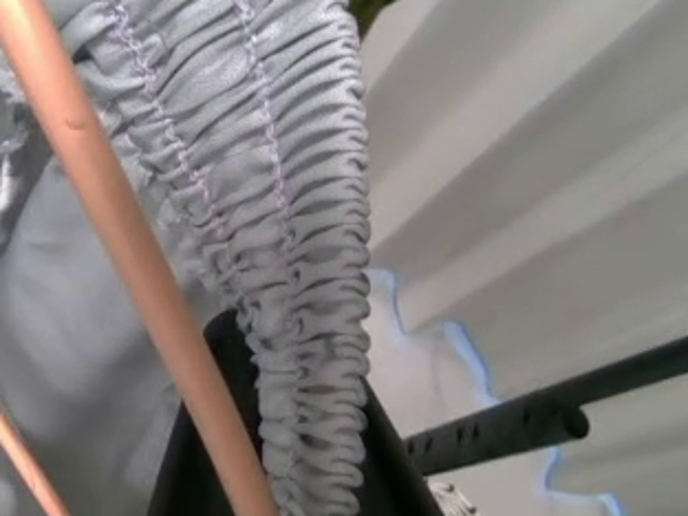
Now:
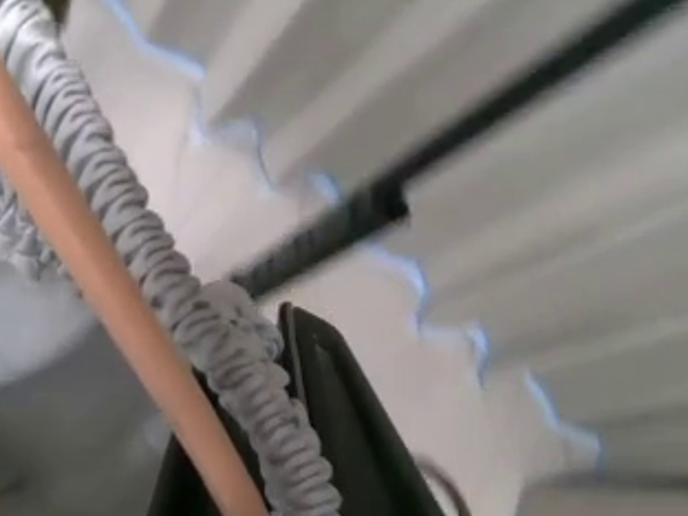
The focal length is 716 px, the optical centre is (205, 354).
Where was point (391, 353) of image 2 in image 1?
[517, 515]
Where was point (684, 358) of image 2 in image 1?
out of view
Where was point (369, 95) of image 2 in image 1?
[514, 260]
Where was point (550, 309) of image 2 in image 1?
out of view
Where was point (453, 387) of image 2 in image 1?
out of view
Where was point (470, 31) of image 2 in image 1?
[627, 213]
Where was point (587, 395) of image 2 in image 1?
out of view
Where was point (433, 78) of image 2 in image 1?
[584, 251]
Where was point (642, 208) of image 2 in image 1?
out of view
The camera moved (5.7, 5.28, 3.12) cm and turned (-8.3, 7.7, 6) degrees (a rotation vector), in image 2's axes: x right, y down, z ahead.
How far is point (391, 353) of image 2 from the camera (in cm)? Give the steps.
Same point in image 1: (517, 515)
Lens distortion: small
Without the rotation = (517, 515) rotated by (8.3, -7.7, -6) degrees = (412, 378)
Disparity in y = 378 - 353 = 25 px
Pixels from centre = 378 - 354 = 24 px
Depth = (focal length × move down - pixels from centre × move ahead) / disparity = (716 × 5.28 - 24 × 3.12) / 25 = (3780.48 - 74.88) / 25 = 3705.6 / 25 = 148.2 cm
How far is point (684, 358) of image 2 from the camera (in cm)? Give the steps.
Same point in image 1: out of view, so can't triangulate
Depth by eye ≈ 127.4 cm
